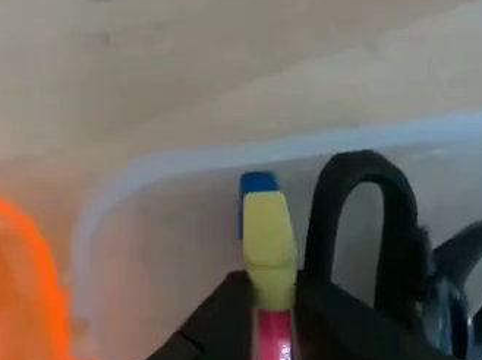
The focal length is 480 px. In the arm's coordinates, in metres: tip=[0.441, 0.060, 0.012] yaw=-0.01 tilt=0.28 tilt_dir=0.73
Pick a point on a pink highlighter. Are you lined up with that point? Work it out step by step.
Pink highlighter: at (268, 239)
Spot straight below the gripper: (268, 285)
Offset right in the image ≈ -0.003 m
Offset up in the image ≈ 0.014 m
Image right, in the arm's axes = (cos(yaw), sin(yaw)) = (cos(-0.01), sin(-0.01)) = (1.000, -0.010)
Image up, in the arm's axes = (-sin(yaw), cos(yaw)) = (0.010, 1.000)
Move = offset right × image right + offset up × image up = -0.003 × (1.000, -0.010) + 0.014 × (0.010, 1.000) = (-0.003, 0.014) m
New position = tip + move = (0.441, 0.060) + (-0.003, 0.014) = (0.438, 0.074) m
Length of the move = √((-0.003)² + 0.014²) = 0.014 m
Lined up (within 0.02 m)? 0.014 < 0.02, so yes
